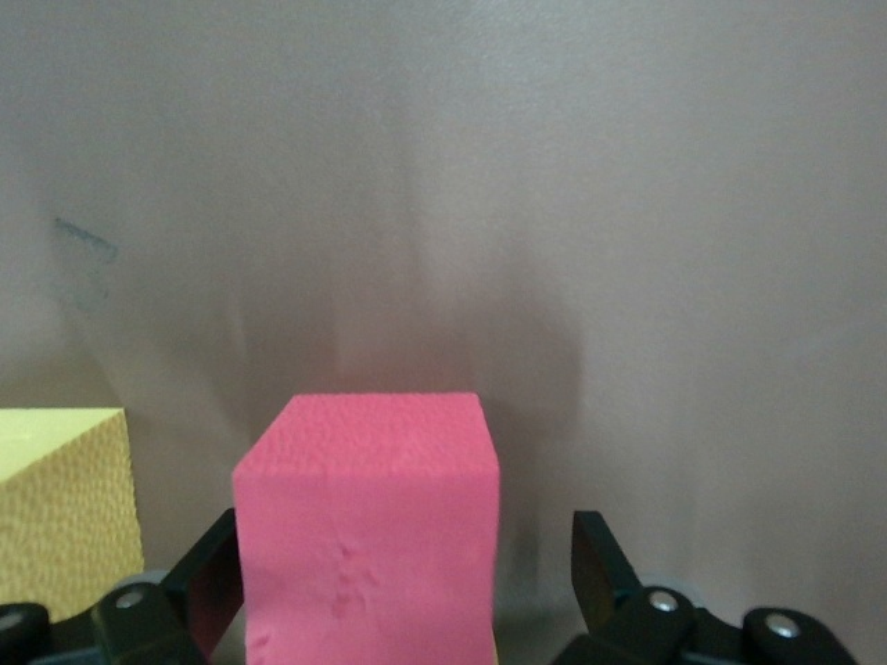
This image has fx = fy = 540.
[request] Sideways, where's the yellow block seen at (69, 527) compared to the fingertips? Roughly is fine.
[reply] 4 inches to the left
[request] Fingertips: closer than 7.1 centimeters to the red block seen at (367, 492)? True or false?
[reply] true
